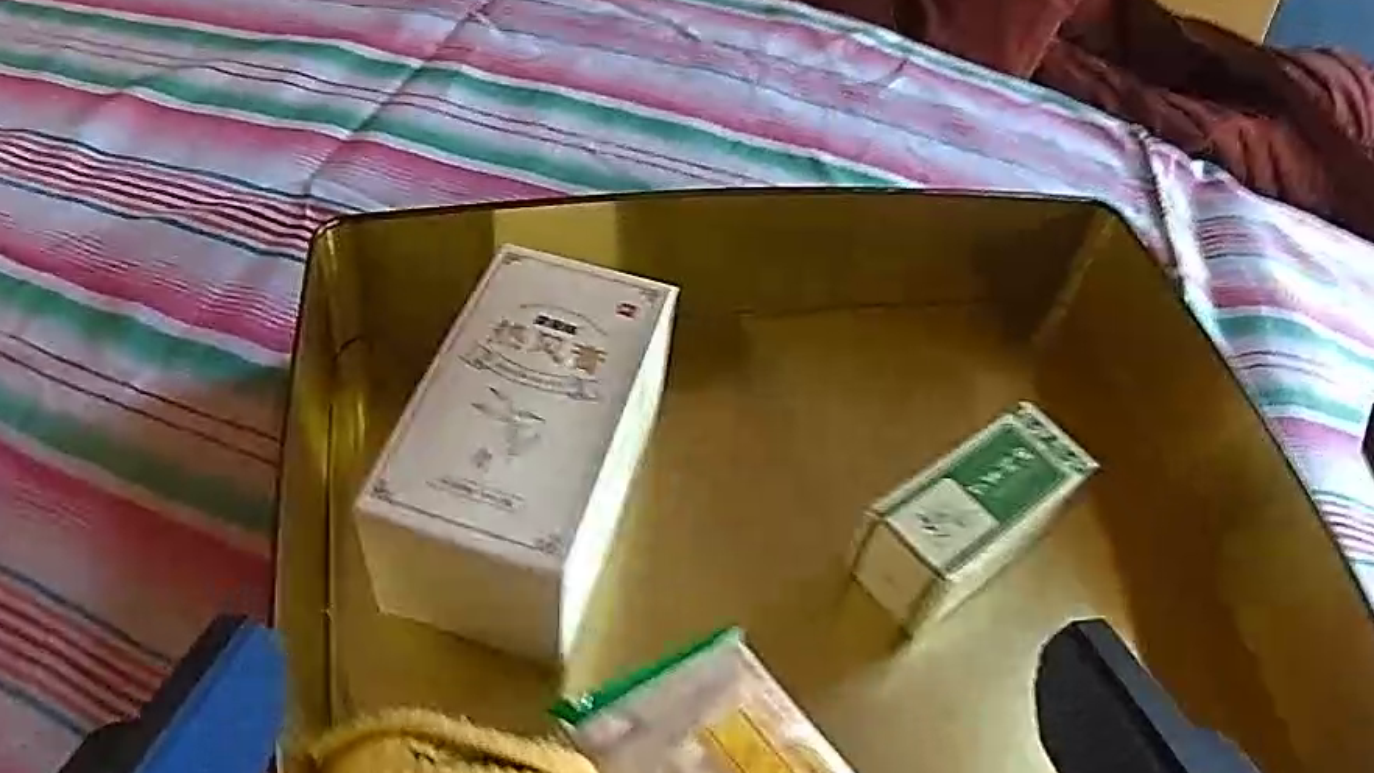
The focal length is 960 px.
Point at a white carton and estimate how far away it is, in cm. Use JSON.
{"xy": [510, 458], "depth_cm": 21.6}
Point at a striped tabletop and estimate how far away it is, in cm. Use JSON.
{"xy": [42, 131], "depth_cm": 36.0}
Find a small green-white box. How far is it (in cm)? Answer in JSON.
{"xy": [969, 513], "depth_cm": 24.5}
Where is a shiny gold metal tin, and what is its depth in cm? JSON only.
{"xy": [1197, 357], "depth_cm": 27.9}
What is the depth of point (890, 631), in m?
0.254
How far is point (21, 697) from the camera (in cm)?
20.1
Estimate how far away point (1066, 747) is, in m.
0.098
